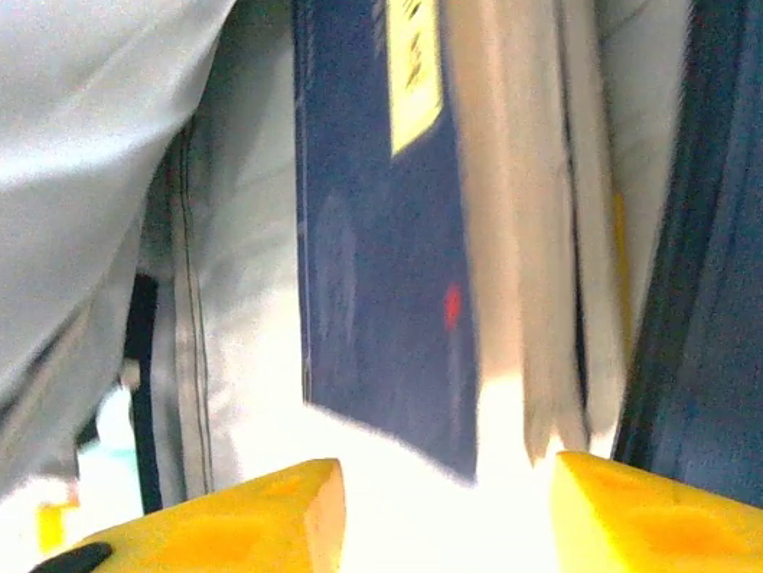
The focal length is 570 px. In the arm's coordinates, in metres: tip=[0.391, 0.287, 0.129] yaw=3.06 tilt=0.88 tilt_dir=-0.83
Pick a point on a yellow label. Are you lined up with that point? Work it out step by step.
Yellow label: at (413, 54)
Where the gripper would land if lowered vertically: (535, 455)
Offset right in the picture: about -0.028 m
Offset up in the picture: about 0.092 m
Picture right, in the arm's axes = (cos(yaw), sin(yaw)) = (cos(3.06), sin(3.06)) = (-0.997, 0.082)
Picture up, in the arm's axes = (-sin(yaw), cos(yaw)) = (-0.082, -0.997)
Move = offset right * picture right + offset up * picture up = -0.028 * (-0.997, 0.082) + 0.092 * (-0.082, -0.997) = (0.020, -0.094) m
New position = tip + move = (0.391, 0.287) + (0.020, -0.094) = (0.411, 0.193) m
Distance to move = sqrt(0.020^2 + (-0.094)^2) = 0.096 m
Lined up (within 0.02 m)? 0.096 >= 0.02, so no
